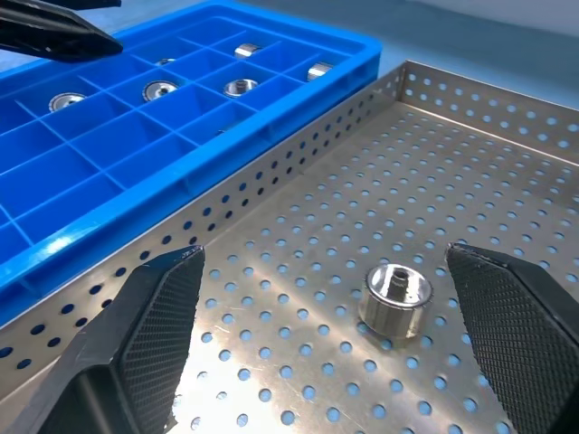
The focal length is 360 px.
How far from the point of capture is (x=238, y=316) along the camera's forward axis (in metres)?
0.216

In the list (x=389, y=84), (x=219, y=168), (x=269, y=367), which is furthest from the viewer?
(x=389, y=84)

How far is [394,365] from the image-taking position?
0.192m

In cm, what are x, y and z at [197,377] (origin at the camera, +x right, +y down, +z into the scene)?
(-4.7, 8.7, 19.2)

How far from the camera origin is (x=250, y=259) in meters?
0.246

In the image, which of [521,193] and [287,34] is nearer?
[521,193]

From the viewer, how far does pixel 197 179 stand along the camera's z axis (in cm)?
23.3

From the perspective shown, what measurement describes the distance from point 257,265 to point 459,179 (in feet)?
0.604

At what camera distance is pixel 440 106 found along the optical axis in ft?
1.151

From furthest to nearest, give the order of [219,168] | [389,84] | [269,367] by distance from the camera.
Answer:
[389,84]
[219,168]
[269,367]

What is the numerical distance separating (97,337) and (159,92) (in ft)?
1.051

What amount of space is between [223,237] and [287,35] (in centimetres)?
24.4

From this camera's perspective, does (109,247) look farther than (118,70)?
No

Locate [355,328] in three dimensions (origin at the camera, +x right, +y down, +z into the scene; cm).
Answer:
(4.1, 6.5, 20.8)

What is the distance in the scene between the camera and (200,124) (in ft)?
0.962

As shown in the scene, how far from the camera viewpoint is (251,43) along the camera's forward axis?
1.266 ft

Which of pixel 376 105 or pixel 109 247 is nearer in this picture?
pixel 109 247

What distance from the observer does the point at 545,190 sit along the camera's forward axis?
11.02 inches

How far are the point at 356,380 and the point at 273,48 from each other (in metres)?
0.332

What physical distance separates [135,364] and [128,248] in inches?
6.21

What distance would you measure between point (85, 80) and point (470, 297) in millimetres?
385

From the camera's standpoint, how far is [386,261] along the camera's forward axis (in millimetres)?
243

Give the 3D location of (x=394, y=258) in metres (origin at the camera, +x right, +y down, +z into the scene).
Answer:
(0.075, 0.028, 0.244)
